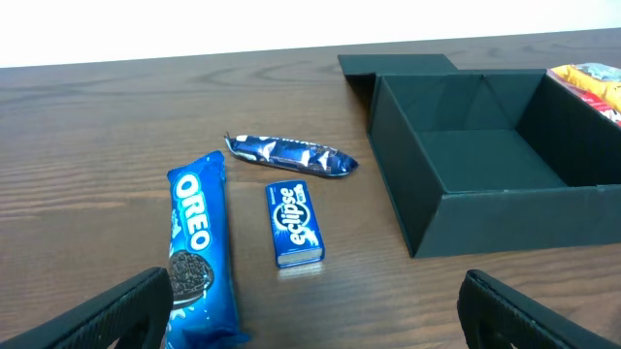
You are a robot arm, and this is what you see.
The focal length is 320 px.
> Which is closer to the gripper's fingertips, the crinkled blue foil bar located at [290, 154] or the small flat Eclipse pack located at [294, 223]?
Options: the small flat Eclipse pack | the crinkled blue foil bar
the small flat Eclipse pack
> For horizontal centring in the photo, must the glossy blue Oreo roll located at [198, 254] travel left or right?
Options: left | right
right
> In screen terms, is the crinkled blue foil bar located at [290, 154] up or down from the glossy blue Oreo roll located at [198, 254]?
Options: down | up
up
> The crinkled blue foil bar located at [290, 154] is staying where it is; to get the glossy blue Oreo roll located at [198, 254] there, must it go farther from the camera or closer to it?
Options: closer | farther
farther
